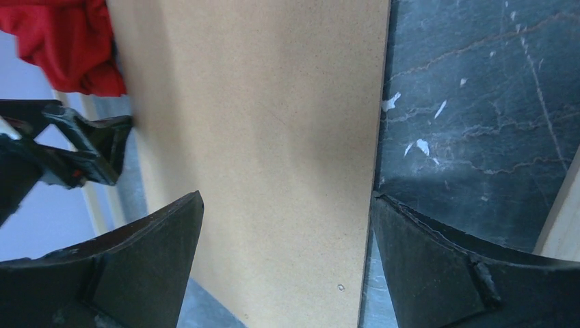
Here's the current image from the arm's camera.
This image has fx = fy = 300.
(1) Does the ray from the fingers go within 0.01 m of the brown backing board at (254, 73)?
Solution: no
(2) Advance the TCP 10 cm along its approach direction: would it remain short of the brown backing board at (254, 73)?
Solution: no
